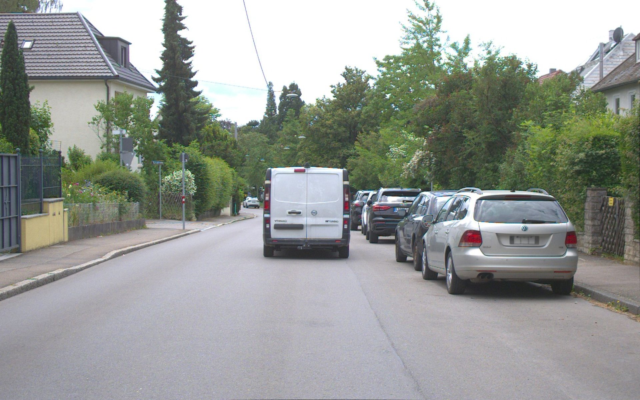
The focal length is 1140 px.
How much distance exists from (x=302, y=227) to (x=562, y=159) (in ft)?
21.7

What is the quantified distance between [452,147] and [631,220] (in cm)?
1770

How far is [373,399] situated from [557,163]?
18908mm

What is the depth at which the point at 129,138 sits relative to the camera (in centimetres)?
5678

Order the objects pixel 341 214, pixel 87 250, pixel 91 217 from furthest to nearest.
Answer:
1. pixel 91 217
2. pixel 87 250
3. pixel 341 214

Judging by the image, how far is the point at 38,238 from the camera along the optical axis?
2505cm

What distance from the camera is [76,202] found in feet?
103

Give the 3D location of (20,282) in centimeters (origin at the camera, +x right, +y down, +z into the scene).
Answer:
(-451, 131, 1729)

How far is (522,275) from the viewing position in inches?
594

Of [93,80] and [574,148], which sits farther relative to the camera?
[93,80]

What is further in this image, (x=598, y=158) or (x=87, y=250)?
(x=87, y=250)

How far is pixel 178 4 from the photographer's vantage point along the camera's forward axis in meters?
78.2

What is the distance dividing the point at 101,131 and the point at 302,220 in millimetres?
39176

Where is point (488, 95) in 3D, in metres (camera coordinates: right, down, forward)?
(5.23, -3.08, 35.09)

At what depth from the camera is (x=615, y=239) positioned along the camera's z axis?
22.7 m

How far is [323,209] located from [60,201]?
729cm

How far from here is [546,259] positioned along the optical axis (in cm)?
1516

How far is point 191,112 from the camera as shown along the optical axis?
78373 millimetres

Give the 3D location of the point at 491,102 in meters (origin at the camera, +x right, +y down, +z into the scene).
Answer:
(5.28, -2.83, 34.76)

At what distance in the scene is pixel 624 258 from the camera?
882 inches

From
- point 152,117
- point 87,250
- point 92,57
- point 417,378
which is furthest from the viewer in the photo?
point 92,57

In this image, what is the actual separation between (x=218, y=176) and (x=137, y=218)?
24.0 m

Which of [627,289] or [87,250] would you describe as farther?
[87,250]
